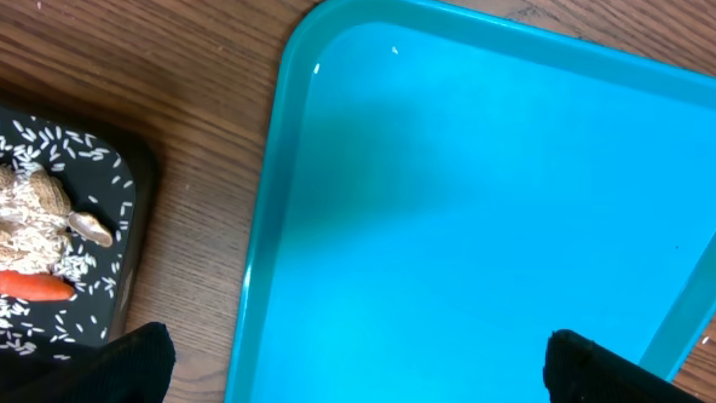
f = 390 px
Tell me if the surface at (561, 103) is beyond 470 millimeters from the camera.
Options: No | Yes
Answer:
No
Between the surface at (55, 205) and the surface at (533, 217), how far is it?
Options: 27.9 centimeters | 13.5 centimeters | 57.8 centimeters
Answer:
27.9 centimeters
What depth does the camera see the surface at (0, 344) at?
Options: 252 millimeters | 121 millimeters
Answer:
252 millimeters
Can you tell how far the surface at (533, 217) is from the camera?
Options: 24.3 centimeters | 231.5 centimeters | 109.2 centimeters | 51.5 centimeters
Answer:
24.3 centimeters
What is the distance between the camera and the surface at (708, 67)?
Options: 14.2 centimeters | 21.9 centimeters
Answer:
21.9 centimeters
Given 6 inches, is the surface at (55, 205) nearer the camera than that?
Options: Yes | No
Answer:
No
